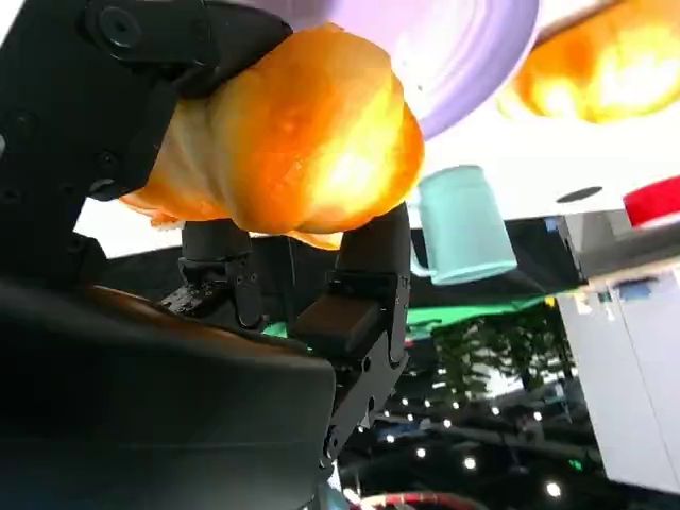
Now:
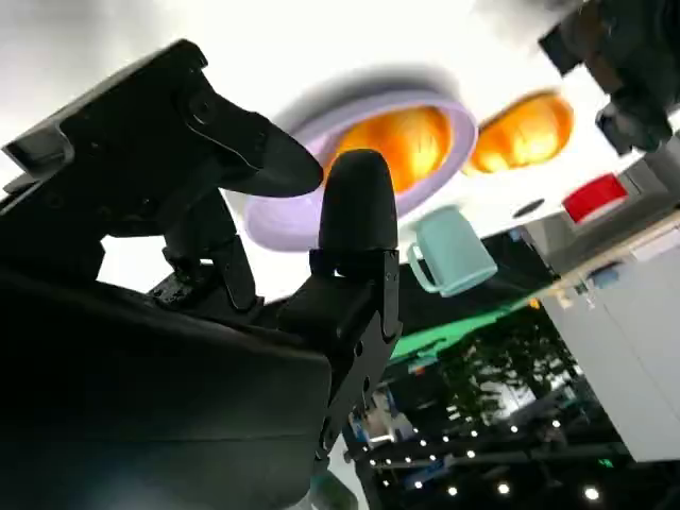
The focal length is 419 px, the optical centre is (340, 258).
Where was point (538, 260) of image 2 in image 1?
[568, 259]
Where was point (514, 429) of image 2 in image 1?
[495, 411]
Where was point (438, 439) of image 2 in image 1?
[420, 402]
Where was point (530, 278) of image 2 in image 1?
[552, 277]
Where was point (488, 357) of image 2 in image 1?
[486, 341]
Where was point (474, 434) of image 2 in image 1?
[455, 405]
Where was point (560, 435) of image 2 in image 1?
[538, 427]
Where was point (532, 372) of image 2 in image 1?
[528, 364]
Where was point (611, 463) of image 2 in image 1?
[581, 466]
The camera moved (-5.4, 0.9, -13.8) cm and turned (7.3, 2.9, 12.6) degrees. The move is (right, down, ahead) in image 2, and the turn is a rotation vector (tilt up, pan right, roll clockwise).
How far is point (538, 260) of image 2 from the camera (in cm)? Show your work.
Match in image 1: (568, 259)
Lens distortion: small
Without the rotation = (568, 259) rotated by (-7.3, -2.9, -12.6) degrees = (542, 265)
Shift in y = 265 - 260 = 5 px, too small to triangulate
Estimated depth: about 117.7 cm
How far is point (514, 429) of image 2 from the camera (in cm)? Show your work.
Match in image 1: (495, 411)
Lens distortion: small
Without the rotation = (495, 411) rotated by (-7.3, -2.9, -12.6) degrees = (515, 433)
Shift in y = 433 - 429 = 4 px, too small to triangulate
Estimated depth: about 411.4 cm
